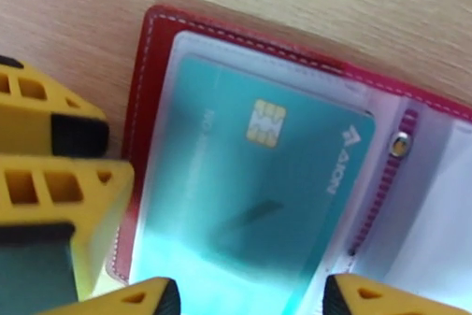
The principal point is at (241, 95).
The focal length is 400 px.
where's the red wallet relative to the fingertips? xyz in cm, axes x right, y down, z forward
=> [-2.7, -7.2, 2.5]
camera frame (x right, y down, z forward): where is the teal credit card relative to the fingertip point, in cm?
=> [0.0, -3.1, 1.6]
